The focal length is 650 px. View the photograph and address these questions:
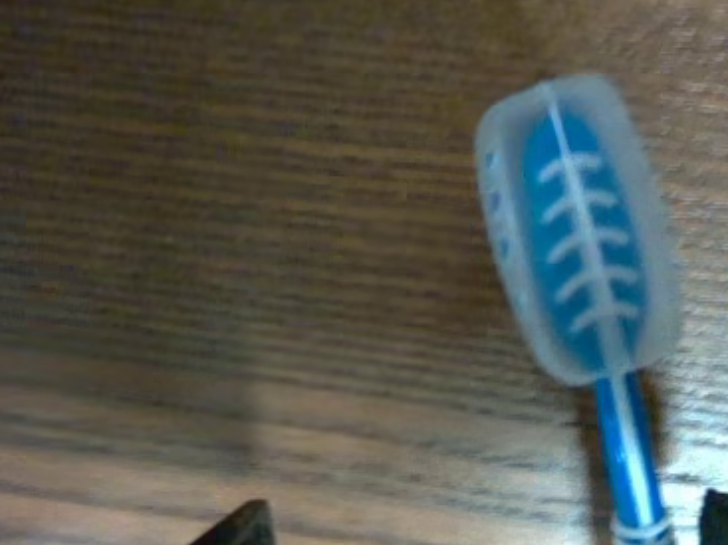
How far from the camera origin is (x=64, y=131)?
10.3 cm

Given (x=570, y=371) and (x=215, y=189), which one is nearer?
(x=570, y=371)

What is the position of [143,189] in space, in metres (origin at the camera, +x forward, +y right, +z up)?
(0.103, -0.032, 0.012)

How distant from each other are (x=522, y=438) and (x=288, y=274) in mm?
46

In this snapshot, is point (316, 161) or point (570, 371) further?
point (316, 161)

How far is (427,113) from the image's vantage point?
94mm

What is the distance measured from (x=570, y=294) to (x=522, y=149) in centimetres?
1.8

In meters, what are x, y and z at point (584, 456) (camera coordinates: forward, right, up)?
(0.102, 0.037, -0.031)

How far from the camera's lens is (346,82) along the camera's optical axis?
95 millimetres

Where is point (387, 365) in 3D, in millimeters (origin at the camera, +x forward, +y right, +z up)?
(104, 4, -15)

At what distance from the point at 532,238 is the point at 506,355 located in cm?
3.1

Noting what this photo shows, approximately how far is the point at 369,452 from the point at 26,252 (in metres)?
0.062

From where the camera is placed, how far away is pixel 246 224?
0.335ft

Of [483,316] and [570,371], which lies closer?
[570,371]

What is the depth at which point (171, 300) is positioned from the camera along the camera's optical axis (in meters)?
0.107

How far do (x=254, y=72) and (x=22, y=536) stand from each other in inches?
3.58

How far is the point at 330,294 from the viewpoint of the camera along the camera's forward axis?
102 mm

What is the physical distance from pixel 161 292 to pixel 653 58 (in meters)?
0.082

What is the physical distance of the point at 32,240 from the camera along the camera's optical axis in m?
0.108

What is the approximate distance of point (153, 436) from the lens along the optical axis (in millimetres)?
113

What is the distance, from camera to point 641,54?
0.287 feet
